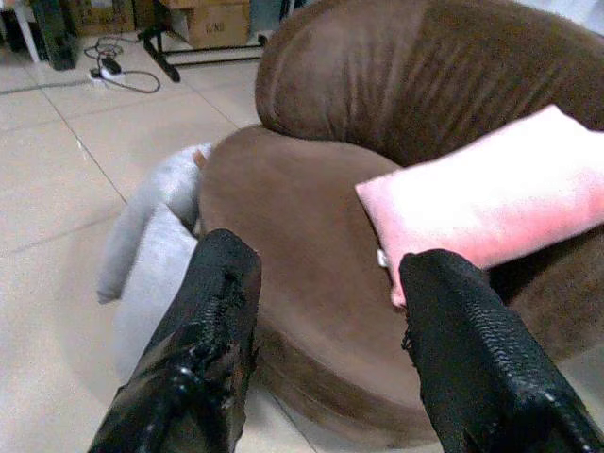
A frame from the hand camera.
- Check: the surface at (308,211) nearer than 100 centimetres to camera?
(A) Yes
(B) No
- (A) Yes
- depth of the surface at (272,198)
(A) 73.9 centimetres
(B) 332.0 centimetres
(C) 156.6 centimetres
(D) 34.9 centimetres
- (A) 73.9 centimetres
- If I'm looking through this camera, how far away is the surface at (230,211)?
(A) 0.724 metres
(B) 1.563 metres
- (A) 0.724 metres
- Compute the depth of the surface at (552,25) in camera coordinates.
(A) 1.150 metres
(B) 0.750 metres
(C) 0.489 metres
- (B) 0.750 metres
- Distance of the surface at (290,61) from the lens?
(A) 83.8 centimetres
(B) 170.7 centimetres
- (A) 83.8 centimetres
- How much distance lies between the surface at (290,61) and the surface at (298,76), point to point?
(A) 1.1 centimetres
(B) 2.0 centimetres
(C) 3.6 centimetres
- (C) 3.6 centimetres
